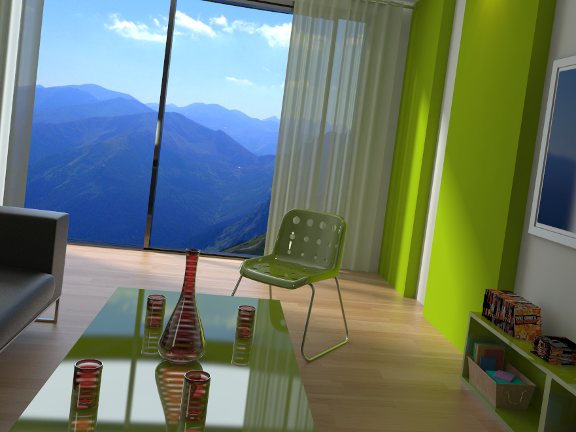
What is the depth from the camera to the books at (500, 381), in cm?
290.0
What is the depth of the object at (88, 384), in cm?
165.8
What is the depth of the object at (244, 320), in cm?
239.9
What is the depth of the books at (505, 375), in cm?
291.7
